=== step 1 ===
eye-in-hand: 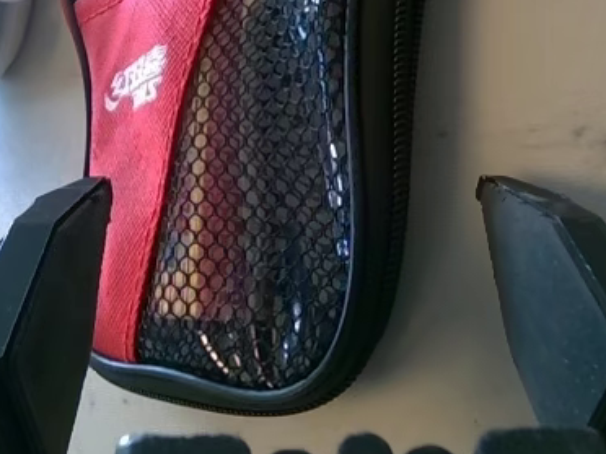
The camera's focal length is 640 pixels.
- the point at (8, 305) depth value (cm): 8
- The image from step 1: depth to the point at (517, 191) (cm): 12
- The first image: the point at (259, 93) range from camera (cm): 16
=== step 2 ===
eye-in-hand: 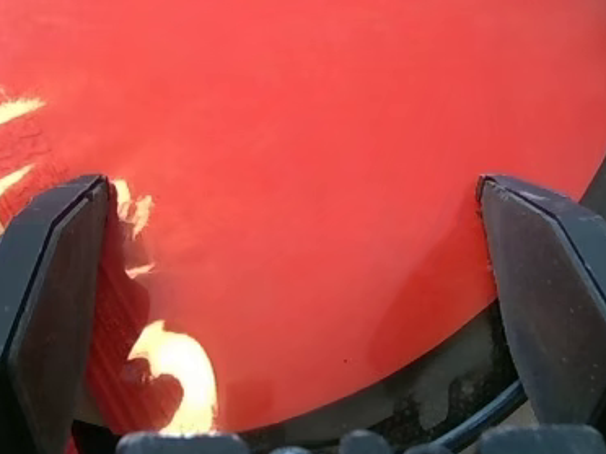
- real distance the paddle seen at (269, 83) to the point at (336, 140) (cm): 2
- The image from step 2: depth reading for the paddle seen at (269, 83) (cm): 14
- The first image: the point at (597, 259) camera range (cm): 10
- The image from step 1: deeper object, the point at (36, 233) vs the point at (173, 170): point at (173, 170)
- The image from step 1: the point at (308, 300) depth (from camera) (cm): 15
